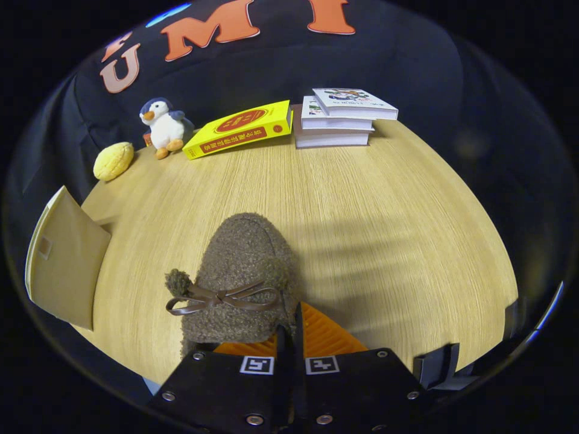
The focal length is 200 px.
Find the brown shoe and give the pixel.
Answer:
[238,271]

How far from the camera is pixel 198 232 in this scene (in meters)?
0.262

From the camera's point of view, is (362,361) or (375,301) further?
(375,301)

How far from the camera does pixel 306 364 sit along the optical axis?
61 mm

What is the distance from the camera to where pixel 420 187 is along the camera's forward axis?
0.259 m

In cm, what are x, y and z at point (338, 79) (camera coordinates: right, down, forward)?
(15.9, -52.0, 48.2)

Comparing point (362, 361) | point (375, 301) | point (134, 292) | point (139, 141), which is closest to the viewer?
point (362, 361)

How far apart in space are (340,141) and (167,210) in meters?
0.359

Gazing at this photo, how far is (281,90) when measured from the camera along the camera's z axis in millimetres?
534

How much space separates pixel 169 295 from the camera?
203mm

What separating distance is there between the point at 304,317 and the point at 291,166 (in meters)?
0.276

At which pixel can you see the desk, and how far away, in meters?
(379,242), 0.212 meters

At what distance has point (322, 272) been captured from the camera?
0.199 metres

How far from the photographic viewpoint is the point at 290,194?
28.0 centimetres

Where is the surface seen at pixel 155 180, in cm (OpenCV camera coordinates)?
(-32.1, -10.5, 39.2)

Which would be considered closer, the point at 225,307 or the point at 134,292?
the point at 225,307

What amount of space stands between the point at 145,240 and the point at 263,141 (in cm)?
32.9

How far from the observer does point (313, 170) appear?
1.017 feet

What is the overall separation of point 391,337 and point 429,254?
117 mm
